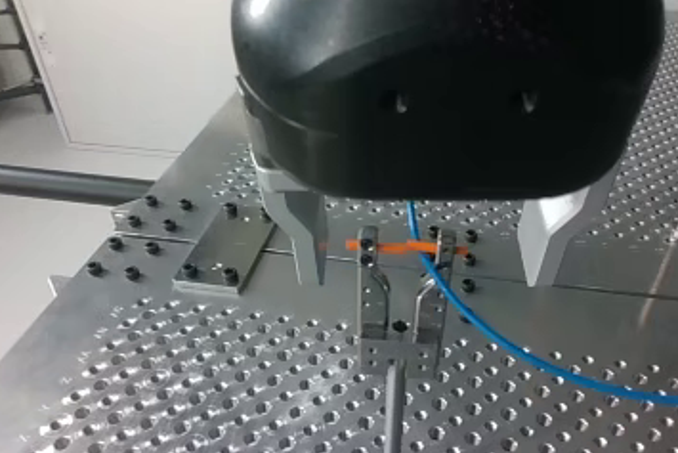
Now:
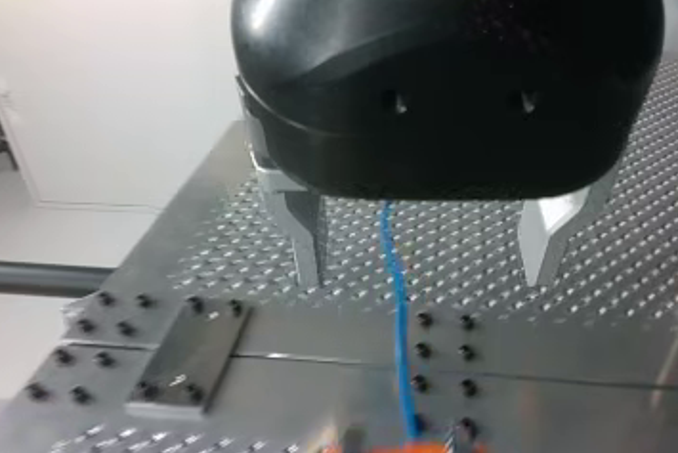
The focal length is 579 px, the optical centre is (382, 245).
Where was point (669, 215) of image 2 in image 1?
[669, 157]
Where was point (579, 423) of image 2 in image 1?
[564, 317]
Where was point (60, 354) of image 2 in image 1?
[113, 242]
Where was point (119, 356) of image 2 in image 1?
[165, 246]
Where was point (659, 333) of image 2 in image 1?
[645, 253]
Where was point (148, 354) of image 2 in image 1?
[189, 246]
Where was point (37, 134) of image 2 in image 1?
[71, 77]
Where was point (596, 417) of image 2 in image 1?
[579, 313]
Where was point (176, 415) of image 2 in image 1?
[216, 293]
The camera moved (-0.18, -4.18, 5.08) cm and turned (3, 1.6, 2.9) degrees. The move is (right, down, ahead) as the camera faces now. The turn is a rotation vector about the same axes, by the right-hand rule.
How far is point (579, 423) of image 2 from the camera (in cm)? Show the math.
Same point in image 1: (564, 317)
Lens distortion: small
Corrected for the turn = (564, 317) rotated by (-3, -1.6, -2.9) degrees = (552, 338)
Parallax in y = 338 - 423 = -85 px
Pixels from centre = 338 - 245 = 93 px
Depth = (focal length * move down - pixels from centre * move ahead) / parallax = (579 * (-4.18) - 93 * 5.08) / (-85) = (-2420.22 - 472.44) / (-85) = -2892.66 / (-85) = 34.0 cm
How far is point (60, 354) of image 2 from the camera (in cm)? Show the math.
Same point in image 1: (113, 242)
Lens distortion: small
Corrected for the turn = (113, 242) rotated by (-3, -1.6, -2.9) degrees = (94, 287)
Parallax in y = 287 - 354 = -67 px
Pixels from centre = 287 - 245 = 42 px
Depth = (focal length * move down - pixels from centre * move ahead) / parallax = (579 * (-4.18) - 42 * 5.08) / (-67) = (-2420.22 - 213.36) / (-67) = -2633.58 / (-67) = 39.3 cm
